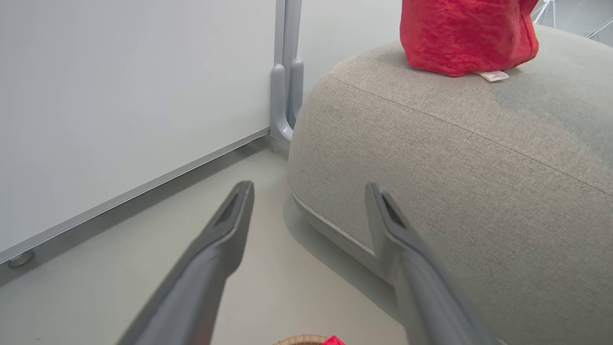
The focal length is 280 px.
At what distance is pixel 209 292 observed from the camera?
6.6cm

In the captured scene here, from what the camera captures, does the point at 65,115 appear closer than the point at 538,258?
No

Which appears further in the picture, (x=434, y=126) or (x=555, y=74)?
(x=555, y=74)

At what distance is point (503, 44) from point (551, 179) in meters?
0.166

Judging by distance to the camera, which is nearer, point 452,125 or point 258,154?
point 452,125

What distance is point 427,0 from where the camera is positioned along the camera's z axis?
333mm

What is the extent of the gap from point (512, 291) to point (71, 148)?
1.972ft

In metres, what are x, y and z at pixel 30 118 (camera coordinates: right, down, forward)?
(-0.357, -0.071, 0.337)

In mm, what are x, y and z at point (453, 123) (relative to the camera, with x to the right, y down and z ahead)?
(161, -54, 302)

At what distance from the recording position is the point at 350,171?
372 millimetres

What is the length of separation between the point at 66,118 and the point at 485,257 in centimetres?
56.1

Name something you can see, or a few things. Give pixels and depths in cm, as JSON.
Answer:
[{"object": "plain red garment", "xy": [467, 24], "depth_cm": 31.1}]

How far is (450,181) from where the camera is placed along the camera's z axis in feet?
0.973

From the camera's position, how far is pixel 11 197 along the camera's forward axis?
0.357 meters

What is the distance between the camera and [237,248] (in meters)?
0.081

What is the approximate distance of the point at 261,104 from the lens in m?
0.671

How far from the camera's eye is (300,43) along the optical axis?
26.58 inches

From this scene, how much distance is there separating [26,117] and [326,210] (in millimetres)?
426
